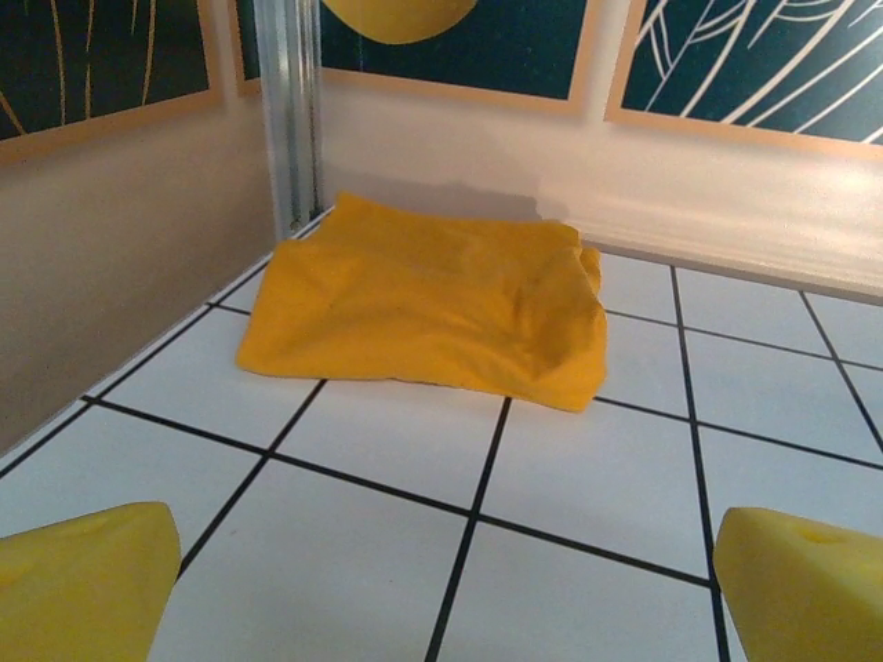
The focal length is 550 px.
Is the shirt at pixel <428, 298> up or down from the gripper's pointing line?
It's down in the gripper's frame.
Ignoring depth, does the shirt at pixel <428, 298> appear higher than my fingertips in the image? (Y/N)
Y.
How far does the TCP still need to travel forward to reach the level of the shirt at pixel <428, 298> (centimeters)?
20.7 cm more.
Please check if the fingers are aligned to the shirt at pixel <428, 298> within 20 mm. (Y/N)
N
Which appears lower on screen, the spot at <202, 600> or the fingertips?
The spot at <202, 600> is lower in the image.
